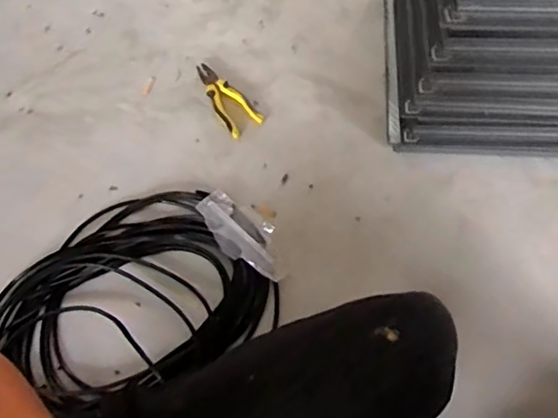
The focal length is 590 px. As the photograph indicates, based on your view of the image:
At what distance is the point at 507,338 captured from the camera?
99.5 centimetres

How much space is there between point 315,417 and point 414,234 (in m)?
0.61

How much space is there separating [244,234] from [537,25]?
58.3 centimetres

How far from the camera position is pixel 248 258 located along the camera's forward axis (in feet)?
3.45

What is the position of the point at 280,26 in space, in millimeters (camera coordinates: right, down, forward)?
(4, -405, 1313)

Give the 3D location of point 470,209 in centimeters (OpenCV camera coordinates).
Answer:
(34.6, 0.1, 107.0)

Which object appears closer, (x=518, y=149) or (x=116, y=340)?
(x=116, y=340)

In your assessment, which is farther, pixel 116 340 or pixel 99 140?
pixel 99 140

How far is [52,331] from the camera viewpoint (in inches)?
40.13

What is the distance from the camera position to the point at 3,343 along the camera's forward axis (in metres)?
0.99

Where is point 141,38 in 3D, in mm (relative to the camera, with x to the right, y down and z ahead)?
(-302, -377, 1301)

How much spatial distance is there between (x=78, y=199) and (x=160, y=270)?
21.5 centimetres

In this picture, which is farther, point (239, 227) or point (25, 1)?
point (25, 1)

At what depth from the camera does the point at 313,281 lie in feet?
3.37

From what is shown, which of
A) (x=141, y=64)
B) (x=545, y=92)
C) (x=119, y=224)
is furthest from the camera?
(x=141, y=64)

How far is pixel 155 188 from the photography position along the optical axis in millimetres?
1131

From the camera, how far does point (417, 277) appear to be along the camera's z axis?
101.6 cm

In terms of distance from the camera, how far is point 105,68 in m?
1.26

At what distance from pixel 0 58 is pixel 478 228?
3.403ft

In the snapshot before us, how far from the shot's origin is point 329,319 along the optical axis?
54.1 cm

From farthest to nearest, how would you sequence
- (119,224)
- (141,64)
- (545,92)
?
(141,64) → (119,224) → (545,92)

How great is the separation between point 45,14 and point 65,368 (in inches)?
31.08

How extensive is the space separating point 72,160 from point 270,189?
15.28 inches
